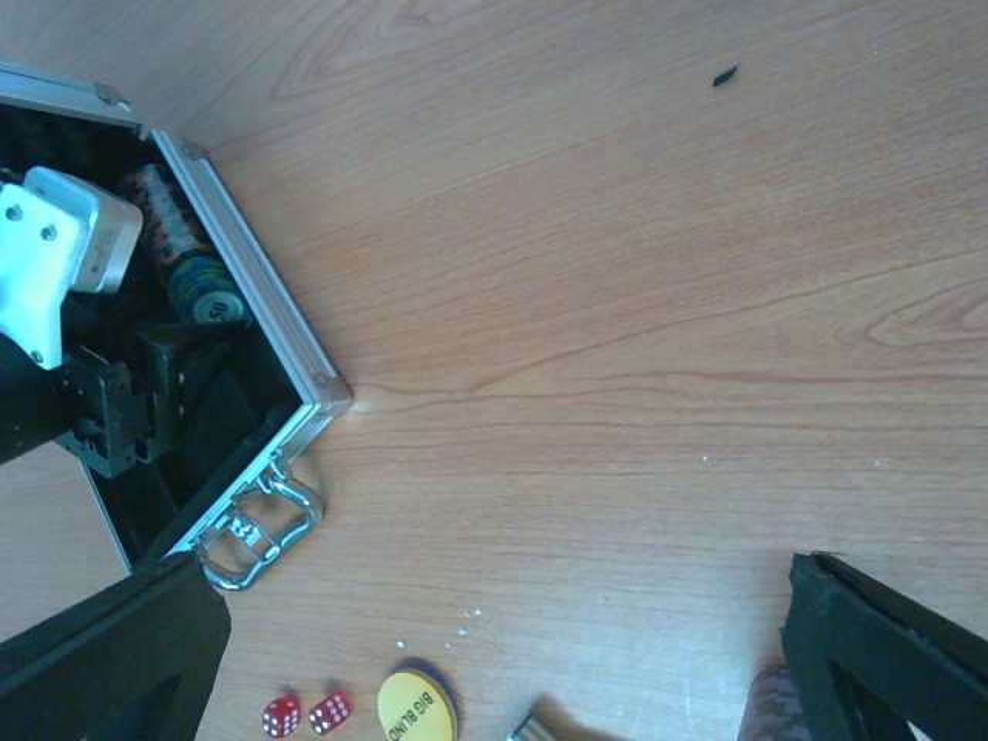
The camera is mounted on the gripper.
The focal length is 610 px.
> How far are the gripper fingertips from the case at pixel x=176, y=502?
Approx. 35.1 centimetres
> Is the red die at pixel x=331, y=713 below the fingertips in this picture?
Yes
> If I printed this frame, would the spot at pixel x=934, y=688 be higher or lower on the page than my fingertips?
Lower
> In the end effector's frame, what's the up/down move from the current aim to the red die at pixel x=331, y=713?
24.6 centimetres down
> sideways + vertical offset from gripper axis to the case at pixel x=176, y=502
20.6 centimetres left, then 16.8 centimetres down
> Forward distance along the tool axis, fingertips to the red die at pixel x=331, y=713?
Approx. 14.5 centimetres
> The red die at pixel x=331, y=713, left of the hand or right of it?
Left
